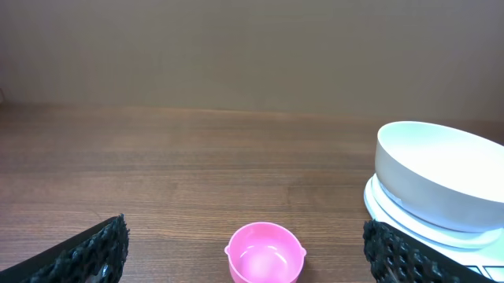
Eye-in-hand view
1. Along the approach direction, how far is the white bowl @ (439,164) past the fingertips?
9.6 inches
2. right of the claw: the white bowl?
yes
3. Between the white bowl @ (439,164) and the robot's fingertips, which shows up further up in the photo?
the white bowl @ (439,164)
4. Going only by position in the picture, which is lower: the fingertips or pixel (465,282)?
pixel (465,282)
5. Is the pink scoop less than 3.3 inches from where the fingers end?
no
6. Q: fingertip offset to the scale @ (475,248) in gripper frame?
right by 9.5 inches, then down by 6.0 inches, then forward by 4.9 inches
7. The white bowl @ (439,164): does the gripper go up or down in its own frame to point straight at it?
down
